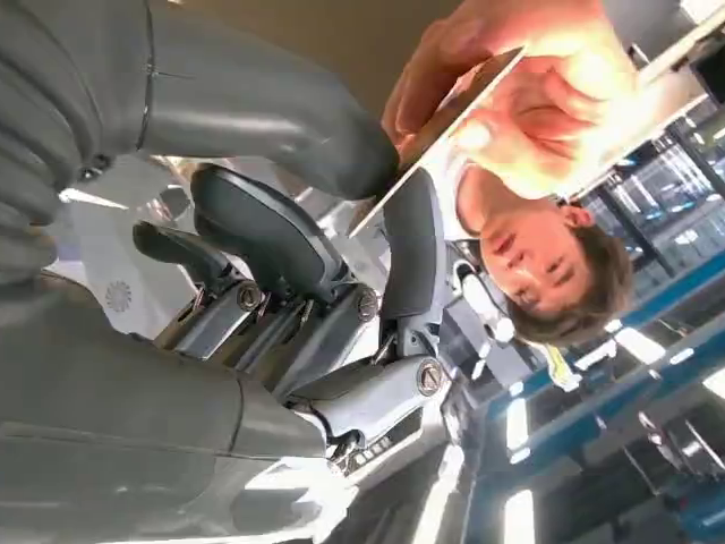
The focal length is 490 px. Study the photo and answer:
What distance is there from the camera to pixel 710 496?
170.9 centimetres

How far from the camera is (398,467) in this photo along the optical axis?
5.806 metres

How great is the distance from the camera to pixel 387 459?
229.67 inches

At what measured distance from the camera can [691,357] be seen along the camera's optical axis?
343.9 centimetres

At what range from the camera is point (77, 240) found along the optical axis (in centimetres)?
156.8

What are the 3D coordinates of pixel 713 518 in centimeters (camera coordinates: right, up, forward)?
(126.0, -88.8, 166.0)

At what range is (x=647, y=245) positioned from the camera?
5317 mm

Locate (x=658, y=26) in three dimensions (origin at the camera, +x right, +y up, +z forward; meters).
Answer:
(1.385, 1.149, 2.195)

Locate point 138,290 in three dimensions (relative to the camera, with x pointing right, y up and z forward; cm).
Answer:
(-65.2, -5.5, 147.4)

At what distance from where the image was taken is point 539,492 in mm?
3876

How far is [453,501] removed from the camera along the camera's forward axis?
4.020 metres

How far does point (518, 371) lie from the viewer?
560.8 cm
